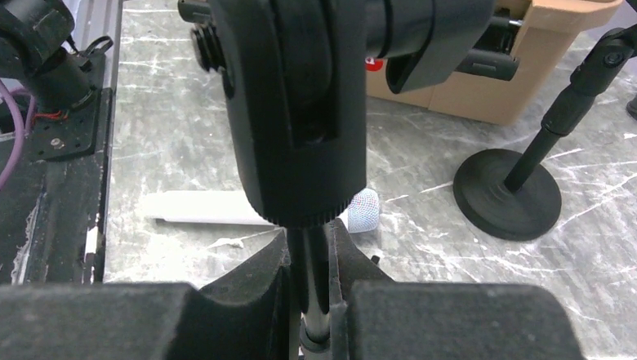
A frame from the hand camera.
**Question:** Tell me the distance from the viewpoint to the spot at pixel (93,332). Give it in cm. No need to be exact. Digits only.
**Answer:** 3

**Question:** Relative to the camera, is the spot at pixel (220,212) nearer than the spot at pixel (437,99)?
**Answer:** yes

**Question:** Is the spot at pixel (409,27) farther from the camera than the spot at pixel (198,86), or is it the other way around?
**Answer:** spot at pixel (198,86)

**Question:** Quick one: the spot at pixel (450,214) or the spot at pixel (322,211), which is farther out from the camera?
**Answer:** spot at pixel (450,214)

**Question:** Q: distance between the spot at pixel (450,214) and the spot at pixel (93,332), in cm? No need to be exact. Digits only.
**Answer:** 37

